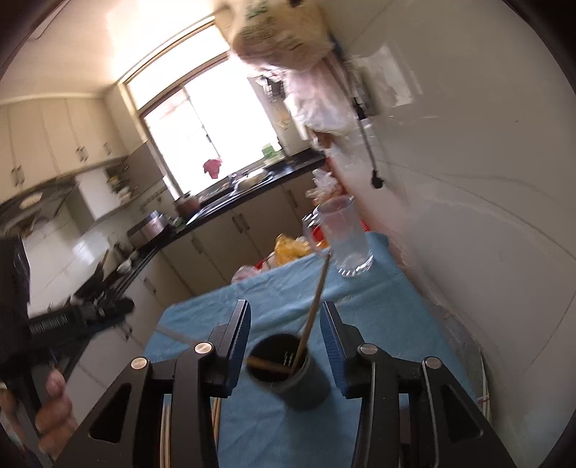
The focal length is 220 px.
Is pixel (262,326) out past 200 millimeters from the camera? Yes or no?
yes
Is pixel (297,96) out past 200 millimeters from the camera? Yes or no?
yes
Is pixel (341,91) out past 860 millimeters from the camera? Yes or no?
no
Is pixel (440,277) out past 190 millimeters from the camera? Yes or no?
yes
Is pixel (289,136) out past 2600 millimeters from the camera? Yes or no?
no
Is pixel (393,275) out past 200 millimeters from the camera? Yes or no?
yes
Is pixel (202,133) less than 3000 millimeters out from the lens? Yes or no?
yes
